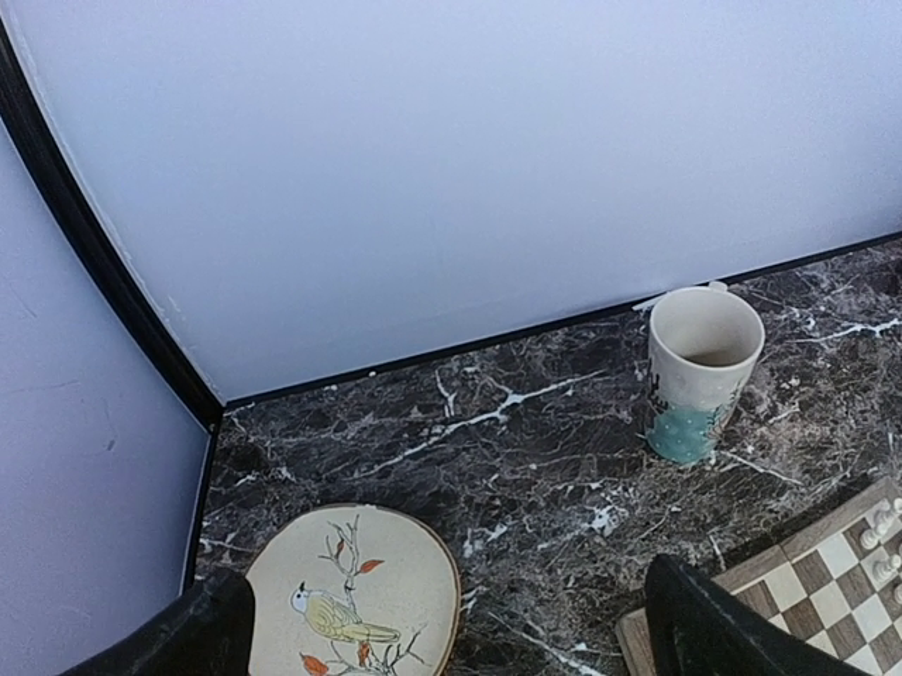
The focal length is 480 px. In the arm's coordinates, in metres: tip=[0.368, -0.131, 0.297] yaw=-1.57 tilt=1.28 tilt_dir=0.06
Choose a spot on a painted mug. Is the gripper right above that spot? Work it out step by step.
Painted mug: pixel (706, 334)
Going straight down, the gripper lands: below the image
Gap right in the image ~ 0.192 m
Gap up in the image ~ 0.247 m
Image right, in the arm's axes = (cos(yaw), sin(yaw)) = (cos(-1.57), sin(-1.57)) = (0.001, -1.000)
Image up, in the arm's axes = (-sin(yaw), cos(yaw)) = (1.000, 0.001)
Move = gap right * image right + gap up * image up = 0.192 * (0.001, -1.000) + 0.247 * (1.000, 0.001) = (0.247, -0.192) m
New position = tip + move = (0.368, -0.131) + (0.247, -0.192) = (0.615, -0.323) m
Length of the move = sqrt(0.247**2 + (-0.192)**2) = 0.313 m
Lined up (within 0.02 m)? 0.313 >= 0.02, so no
